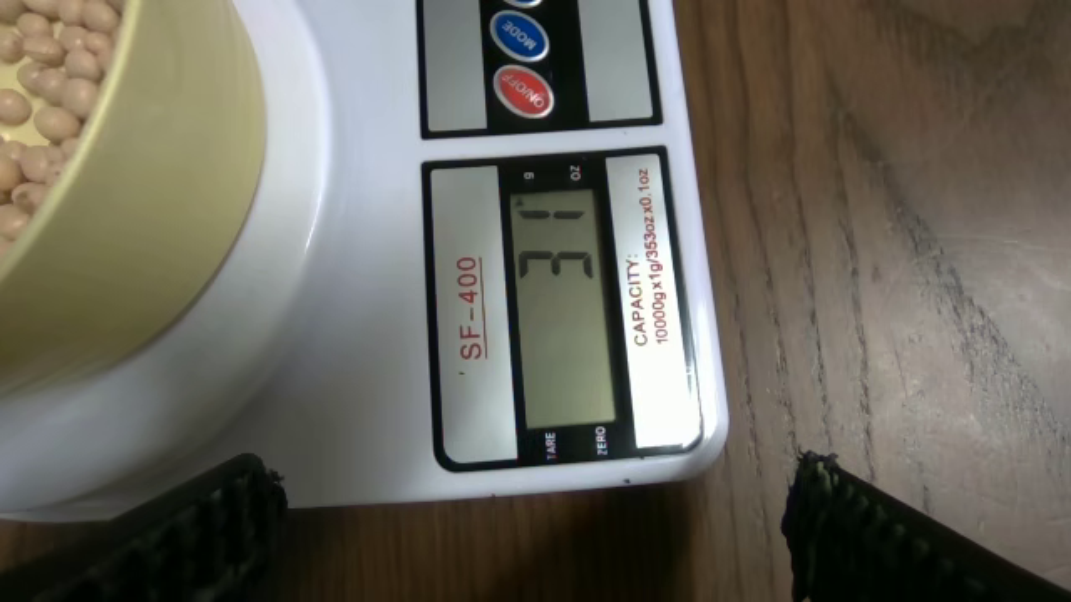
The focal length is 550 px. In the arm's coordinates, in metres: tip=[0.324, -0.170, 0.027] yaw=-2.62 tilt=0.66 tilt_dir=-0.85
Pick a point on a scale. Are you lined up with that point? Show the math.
Scale: at (440, 343)
Going straight down, the gripper lands at: (544, 481)
Offset right in the picture ≈ -0.022 m
Offset up in the picture ≈ 0.028 m
Picture right, in the arm's axes = (cos(yaw), sin(yaw)) = (cos(-2.62), sin(-2.62)) = (-0.867, -0.498)
Picture up, in the arm's axes = (-sin(yaw), cos(yaw)) = (0.498, -0.867)
Move = offset right × picture right + offset up × picture up = -0.022 × (-0.867, -0.498) + 0.028 × (0.498, -0.867) = (0.033, -0.013) m
New position = tip + move = (0.324, -0.170) + (0.033, -0.013) = (0.357, -0.183) m
Length of the move = √(0.033² + (-0.013)²) = 0.035 m
Lined up (within 0.02 m)? 0.035 ≥ 0.02, so no
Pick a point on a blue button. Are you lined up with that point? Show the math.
Blue button: at (519, 34)
Going straight down, the gripper lands at: (544, 481)
Offset right in the picture ≈ -0.007 m
Offset up in the picture ≈ 0.103 m
Picture right, in the arm's axes = (cos(yaw), sin(yaw)) = (cos(-2.62), sin(-2.62)) = (-0.867, -0.498)
Picture up, in the arm's axes = (-sin(yaw), cos(yaw)) = (0.498, -0.867)
Move = offset right × picture right + offset up × picture up = -0.007 × (-0.867, -0.498) + 0.103 × (0.498, -0.867) = (0.057, -0.086) m
New position = tip + move = (0.324, -0.170) + (0.057, -0.086) = (0.381, -0.256) m
Length of the move = √(0.057² + (-0.086)²) = 0.103 m
Lined up (within 0.02 m)? 0.103 ≥ 0.02, so no
